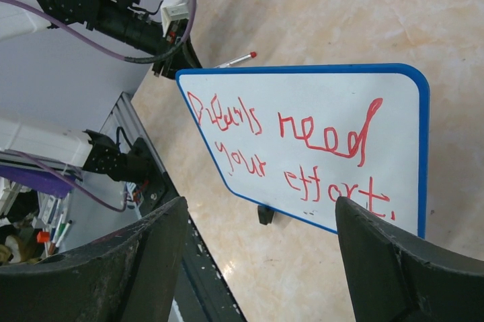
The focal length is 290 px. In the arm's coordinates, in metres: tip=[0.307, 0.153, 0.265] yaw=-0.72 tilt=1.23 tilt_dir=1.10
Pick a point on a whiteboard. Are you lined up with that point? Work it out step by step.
Whiteboard: at (314, 130)
Where the gripper would land if lowered vertically: (385, 227)
Offset right in the picture ~ -0.022 m
Offset up in the picture ~ 0.083 m
Picture right, in the arm's axes = (cos(yaw), sin(yaw)) = (cos(-0.72), sin(-0.72)) = (0.752, -0.659)
Picture up, in the arm's axes = (-sin(yaw), cos(yaw)) = (0.659, 0.752)
Move = offset right * picture right + offset up * picture up = -0.022 * (0.752, -0.659) + 0.083 * (0.659, 0.752) = (0.038, 0.077) m
Target = tip + move = (0.307, 0.153) + (0.038, 0.077) = (0.345, 0.230) m
Length of the move = sqrt(0.038**2 + 0.077**2) = 0.086 m
Lined up (within 0.02 m)? 0.086 >= 0.02, so no
